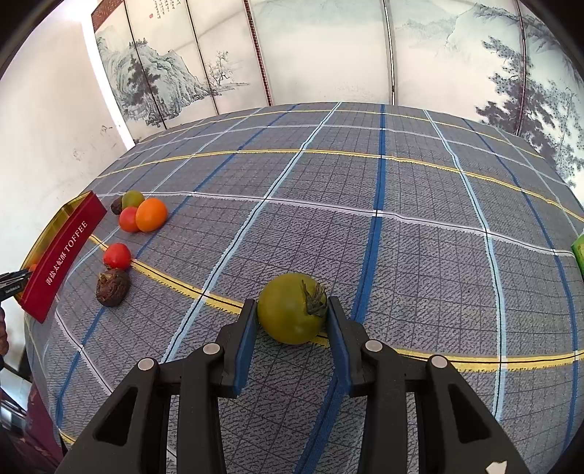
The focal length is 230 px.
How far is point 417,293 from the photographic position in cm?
12.4

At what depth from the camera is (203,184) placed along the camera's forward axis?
0.861 feet

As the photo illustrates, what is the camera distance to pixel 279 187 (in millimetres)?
225

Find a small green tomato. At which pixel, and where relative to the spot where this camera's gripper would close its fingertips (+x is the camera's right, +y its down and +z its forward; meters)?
(132,199), offset (-0.205, -0.101, 0.104)

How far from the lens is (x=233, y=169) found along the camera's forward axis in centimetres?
27.6

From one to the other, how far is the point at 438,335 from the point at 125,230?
315mm

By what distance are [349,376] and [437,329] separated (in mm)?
78

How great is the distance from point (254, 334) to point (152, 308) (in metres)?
0.104

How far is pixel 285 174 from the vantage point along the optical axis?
0.242 metres

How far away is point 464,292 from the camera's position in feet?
0.378

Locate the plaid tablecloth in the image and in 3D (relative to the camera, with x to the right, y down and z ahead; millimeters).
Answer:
[420, 226], at (103, -18, 159)

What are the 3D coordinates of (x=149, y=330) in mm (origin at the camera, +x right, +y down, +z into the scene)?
(-105, 60, 136)

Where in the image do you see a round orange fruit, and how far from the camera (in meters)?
(150, 214), 0.202 meters

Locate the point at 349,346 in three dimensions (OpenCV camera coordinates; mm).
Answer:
(22, 36, 76)

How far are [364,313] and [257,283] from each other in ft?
0.237

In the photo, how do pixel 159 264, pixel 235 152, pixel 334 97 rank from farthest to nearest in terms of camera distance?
pixel 334 97, pixel 235 152, pixel 159 264

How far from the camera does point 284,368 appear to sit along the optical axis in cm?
11.0

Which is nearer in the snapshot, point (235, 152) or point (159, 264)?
point (159, 264)

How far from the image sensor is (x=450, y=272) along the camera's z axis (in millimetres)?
128

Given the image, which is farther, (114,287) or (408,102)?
(408,102)
